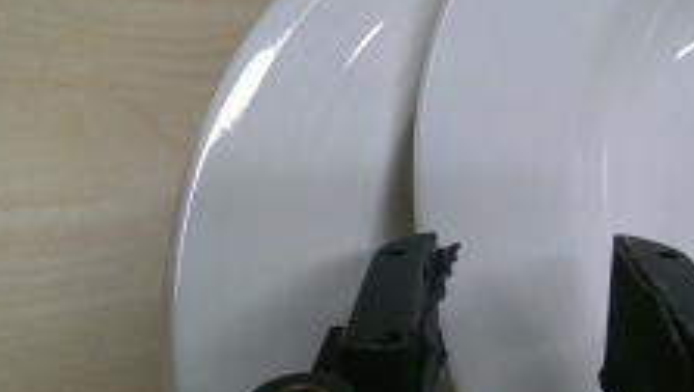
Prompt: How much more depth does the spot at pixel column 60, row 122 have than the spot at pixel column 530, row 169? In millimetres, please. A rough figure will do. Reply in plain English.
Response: Relative to the spot at pixel column 530, row 169, the spot at pixel column 60, row 122 is further back by 41 mm.

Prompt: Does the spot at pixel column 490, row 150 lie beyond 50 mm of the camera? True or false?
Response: True

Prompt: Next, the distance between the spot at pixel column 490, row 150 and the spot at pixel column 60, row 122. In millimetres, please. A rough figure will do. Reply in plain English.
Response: Taking depth into account, the spot at pixel column 490, row 150 and the spot at pixel column 60, row 122 are 92 mm apart.

